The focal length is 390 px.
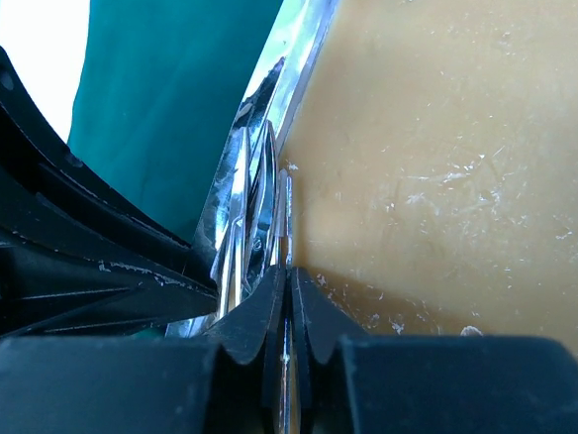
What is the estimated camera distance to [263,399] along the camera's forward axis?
0.051 meters

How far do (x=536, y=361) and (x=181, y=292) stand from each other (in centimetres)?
13.5

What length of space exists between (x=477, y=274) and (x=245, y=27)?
141 mm

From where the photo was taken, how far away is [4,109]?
0.116 meters

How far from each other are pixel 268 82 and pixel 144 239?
78mm

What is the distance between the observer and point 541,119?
0.104 m

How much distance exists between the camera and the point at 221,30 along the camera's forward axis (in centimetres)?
18.5

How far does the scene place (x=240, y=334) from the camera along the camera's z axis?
0.265ft

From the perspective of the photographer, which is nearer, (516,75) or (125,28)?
(516,75)

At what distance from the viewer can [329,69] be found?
14.6cm

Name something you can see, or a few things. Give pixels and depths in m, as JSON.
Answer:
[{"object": "scissors", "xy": [252, 197], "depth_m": 0.147}, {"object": "thin silver instrument", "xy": [288, 216], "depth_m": 0.149}]

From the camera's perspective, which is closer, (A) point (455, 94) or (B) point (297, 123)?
(A) point (455, 94)

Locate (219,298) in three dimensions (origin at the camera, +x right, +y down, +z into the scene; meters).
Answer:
(-0.028, 0.033, 0.157)

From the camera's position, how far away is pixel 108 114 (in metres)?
0.253

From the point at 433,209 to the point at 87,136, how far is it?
0.806 feet

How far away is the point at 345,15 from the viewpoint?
0.142m

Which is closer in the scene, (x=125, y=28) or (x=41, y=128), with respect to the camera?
(x=41, y=128)

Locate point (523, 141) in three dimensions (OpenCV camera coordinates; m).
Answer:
(0.064, -0.021, 0.106)
